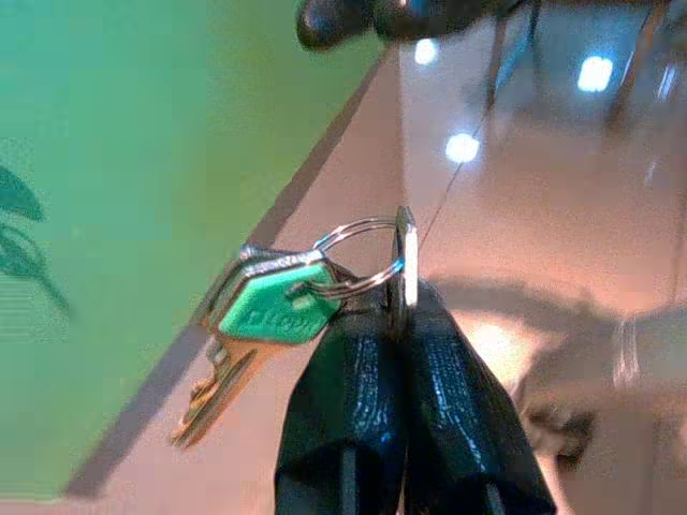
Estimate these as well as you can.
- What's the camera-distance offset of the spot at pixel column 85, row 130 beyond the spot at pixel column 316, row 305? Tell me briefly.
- Roughly 0.153 m farther from the camera.
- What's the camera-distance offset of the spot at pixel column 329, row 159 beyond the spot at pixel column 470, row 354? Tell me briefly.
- Roughly 0.448 m farther from the camera.
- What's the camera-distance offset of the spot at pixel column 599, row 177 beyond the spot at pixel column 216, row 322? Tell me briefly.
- Roughly 0.829 m farther from the camera.
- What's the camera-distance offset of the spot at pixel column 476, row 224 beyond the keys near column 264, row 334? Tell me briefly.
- Roughly 0.804 m farther from the camera.
